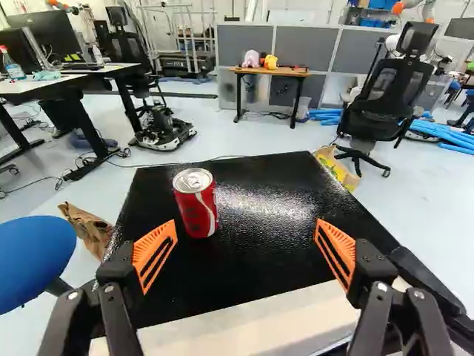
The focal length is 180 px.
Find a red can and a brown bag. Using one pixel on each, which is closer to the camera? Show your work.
Red can: pixel (195, 183), depth ≈ 25.2 cm
Brown bag: pixel (94, 230), depth ≈ 90.4 cm
Compare the depths: 25.2 < 90.4
Closer: red can
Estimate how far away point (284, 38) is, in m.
2.394
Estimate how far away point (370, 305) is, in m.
0.094
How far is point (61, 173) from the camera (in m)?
1.695
